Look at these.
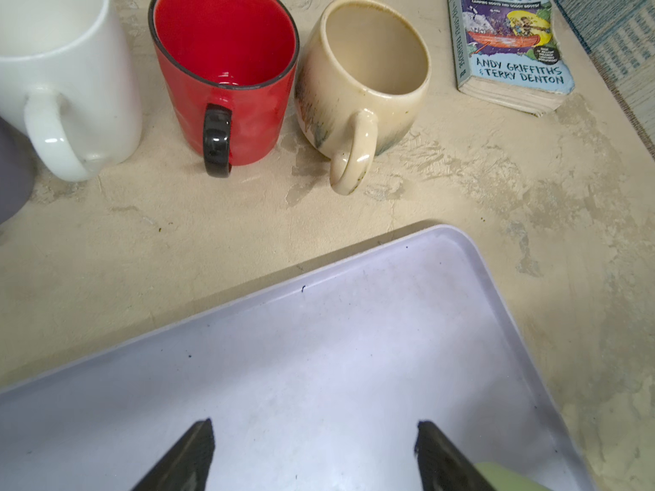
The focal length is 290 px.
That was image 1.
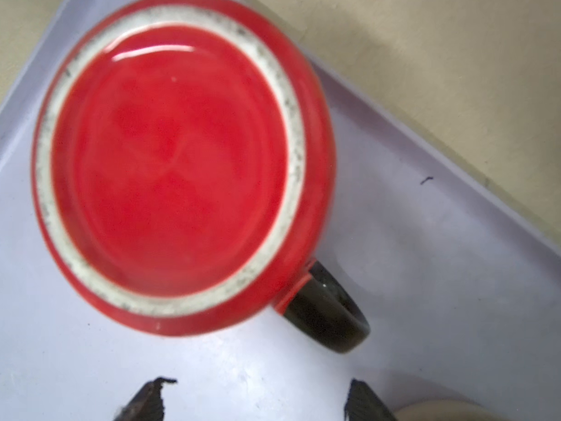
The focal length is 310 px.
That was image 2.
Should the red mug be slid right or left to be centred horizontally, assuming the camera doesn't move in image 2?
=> Right
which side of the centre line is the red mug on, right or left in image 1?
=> Left
